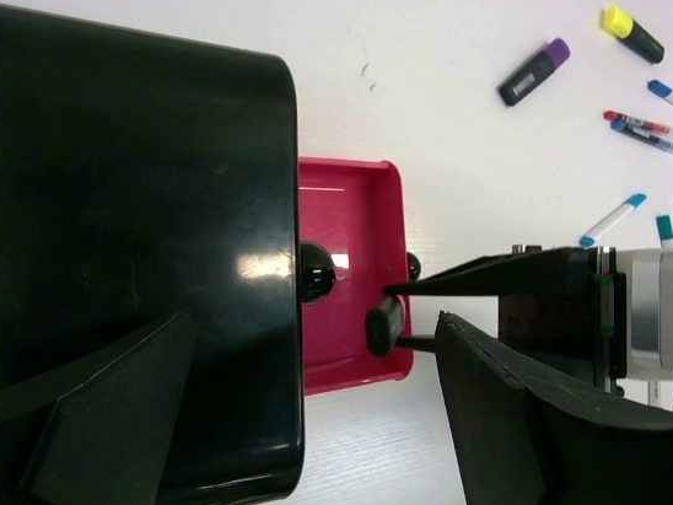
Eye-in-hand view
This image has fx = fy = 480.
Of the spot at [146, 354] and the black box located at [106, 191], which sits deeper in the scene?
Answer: The black box located at [106, 191].
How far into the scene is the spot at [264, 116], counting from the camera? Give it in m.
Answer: 0.191m.
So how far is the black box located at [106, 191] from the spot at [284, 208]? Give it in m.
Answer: 0.064m.
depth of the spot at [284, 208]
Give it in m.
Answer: 0.191m.
